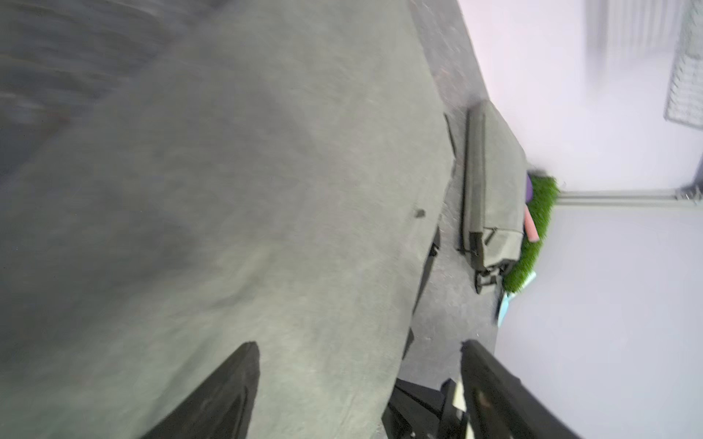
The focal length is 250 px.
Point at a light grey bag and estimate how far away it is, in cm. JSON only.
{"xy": [496, 163], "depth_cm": 45.3}
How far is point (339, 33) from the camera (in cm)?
17.8
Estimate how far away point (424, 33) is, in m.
0.35
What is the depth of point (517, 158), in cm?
53.4
